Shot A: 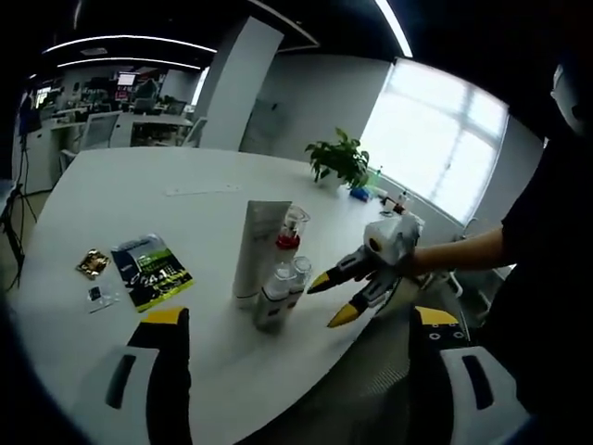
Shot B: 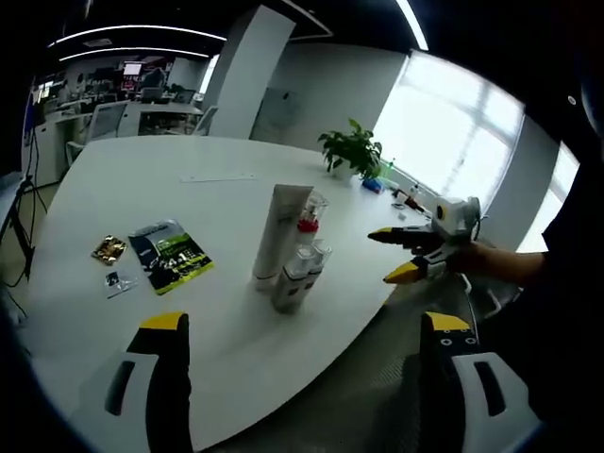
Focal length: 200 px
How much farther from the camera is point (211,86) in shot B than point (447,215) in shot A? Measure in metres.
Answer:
0.43 m
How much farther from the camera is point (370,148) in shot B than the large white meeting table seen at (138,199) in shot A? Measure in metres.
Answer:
0.64 m
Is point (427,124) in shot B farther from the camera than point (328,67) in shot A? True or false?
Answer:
False
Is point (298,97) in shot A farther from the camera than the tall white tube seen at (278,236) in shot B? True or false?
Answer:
True
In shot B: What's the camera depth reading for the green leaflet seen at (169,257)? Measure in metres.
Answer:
0.28 m
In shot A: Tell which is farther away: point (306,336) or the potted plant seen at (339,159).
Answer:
The potted plant seen at (339,159)
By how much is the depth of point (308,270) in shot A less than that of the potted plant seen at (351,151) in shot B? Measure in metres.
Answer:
0.78 m
